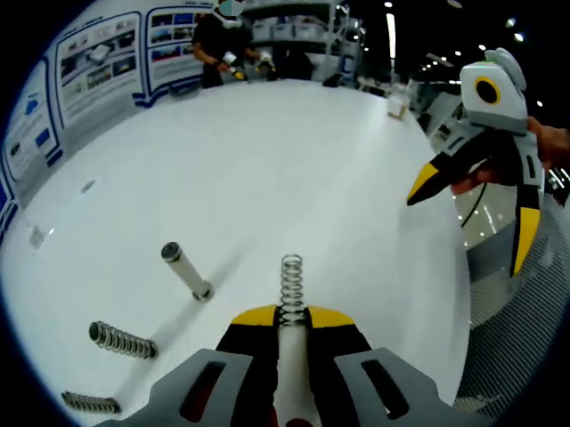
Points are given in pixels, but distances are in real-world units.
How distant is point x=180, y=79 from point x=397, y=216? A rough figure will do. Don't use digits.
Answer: two hundred forty-six centimetres
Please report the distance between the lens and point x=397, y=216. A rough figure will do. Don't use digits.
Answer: nineteen centimetres
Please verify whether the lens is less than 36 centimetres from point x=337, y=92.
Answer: no
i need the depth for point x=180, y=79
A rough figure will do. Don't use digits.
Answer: one hundred forty-seven centimetres
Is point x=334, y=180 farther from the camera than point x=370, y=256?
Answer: yes
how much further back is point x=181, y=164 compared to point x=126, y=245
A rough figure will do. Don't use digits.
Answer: ten centimetres
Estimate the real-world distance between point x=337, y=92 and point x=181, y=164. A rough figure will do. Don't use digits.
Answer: ninety-nine centimetres
